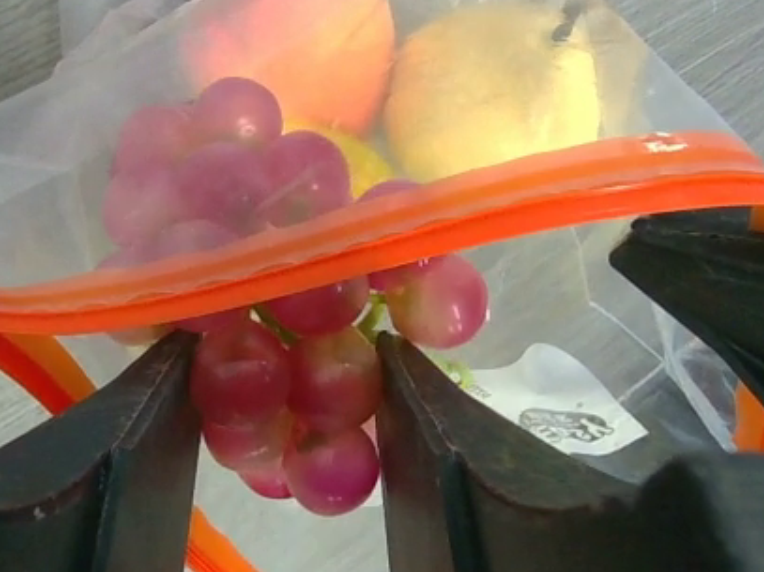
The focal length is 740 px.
[request] How far are you from the bag @ (248, 152)? Measure from the fingertips. (in centimetres) Format: JSON
[reply] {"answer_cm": 3.9}
